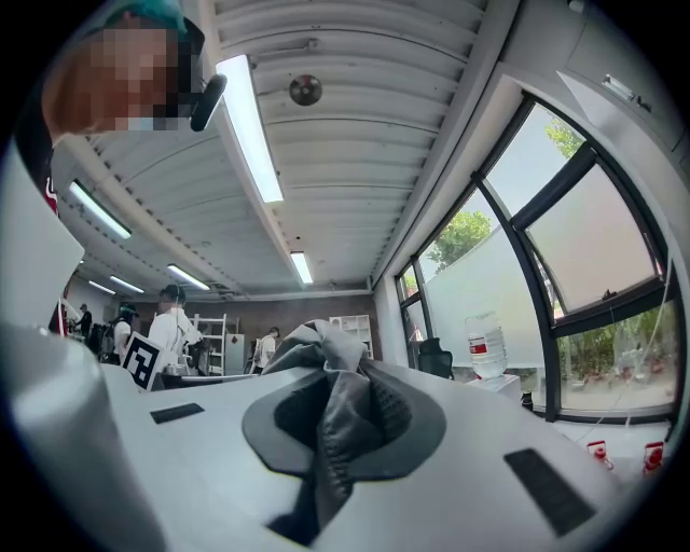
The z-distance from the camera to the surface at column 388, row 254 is 321.2 cm.
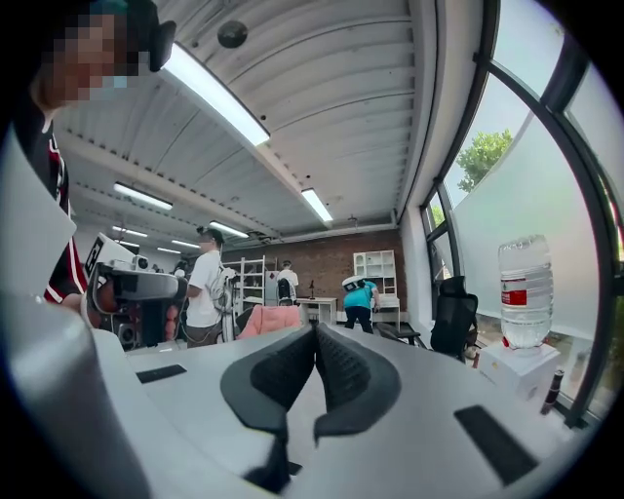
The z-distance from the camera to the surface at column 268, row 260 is 542.3 cm.
